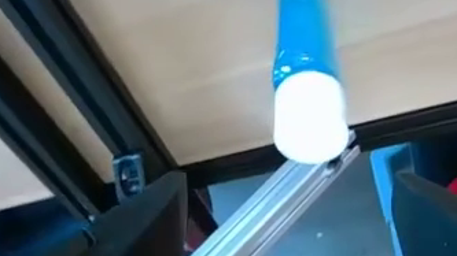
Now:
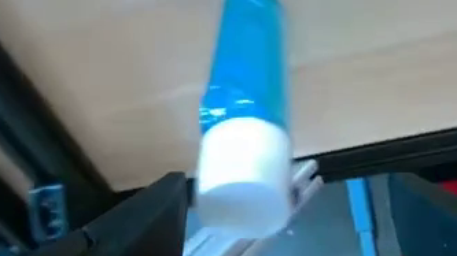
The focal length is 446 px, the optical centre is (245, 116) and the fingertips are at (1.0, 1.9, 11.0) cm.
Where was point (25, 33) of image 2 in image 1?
[112, 25]
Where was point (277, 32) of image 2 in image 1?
[324, 14]
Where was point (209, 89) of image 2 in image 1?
[278, 54]
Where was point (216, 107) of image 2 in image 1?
[284, 65]
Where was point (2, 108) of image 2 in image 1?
[95, 90]
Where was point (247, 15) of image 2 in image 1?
[299, 1]
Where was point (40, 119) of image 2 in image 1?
[122, 100]
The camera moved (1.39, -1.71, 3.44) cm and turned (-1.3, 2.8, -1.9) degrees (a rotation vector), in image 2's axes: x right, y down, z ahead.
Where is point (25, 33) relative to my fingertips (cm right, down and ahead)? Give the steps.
Match in image 1: (112, 25)
Lens distortion: small
With the camera's turn undone = (112, 25) rotated by (1.3, -2.8, 1.9) degrees = (91, 8)
Parallax in x = 91 − 25 = 66 px
Pixels from centre = 91 − 245 = -154 px
Depth = (focal length × move right − pixels from centre × move ahead) ÷ parallax = (446 × 1.39 − (-154) × 3.44) ÷ 66 = (619.94 − (-529.76)) ÷ 66 = 1149.7 ÷ 66 = 17.4 cm
Right of the camera = (x − centre x) × depth ÷ focal length = (25 − 245) × 17.4 ÷ 446 = -8.6 cm
Down from the camera = (y − centre y) × depth ÷ focal length = (33 − 116) × 17.4 ÷ 446 = -3.2 cm
From the fingertips = (right, down, depth) − fingertips = (-8.6, -3.2, 17.4) − (1.0, 1.9, 11.0) = (-9.6, -5.1, 6.4) cm
Between the fingers? no
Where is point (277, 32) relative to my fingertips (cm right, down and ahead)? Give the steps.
Match in image 1: (324, 14)
Lens distortion: small
With the camera's turn undone = (324, 14) rotated by (1.3, -2.8, 1.9) degrees = (306, 6)
Parallax in x = 306 − 277 = 29 px
Pixels from centre = 306 − 245 = 61 px
Depth = (focal length × move right − pixels from centre × move ahead) ÷ parallax = (446 × 1.39 − 61 × 3.44) ÷ 29 = (619.94 − 209.84) ÷ 29 = 410.1 ÷ 29 = 14.1 cm
Right of the camera = (x − centre x) × depth ÷ focal length = (277 − 245) × 14.1 ÷ 446 = 1.0 cm
Down from the camera = (y − centre y) × depth ÷ focal length = (32 − 116) × 14.1 ÷ 446 = -2.7 cm
From the fingertips = (right, down, depth) − fingertips = (1.0, -2.7, 14.1) − (1.0, 1.9, 11.0) = (0.0, -4.6, 3.1) cm
Between the fingers? no
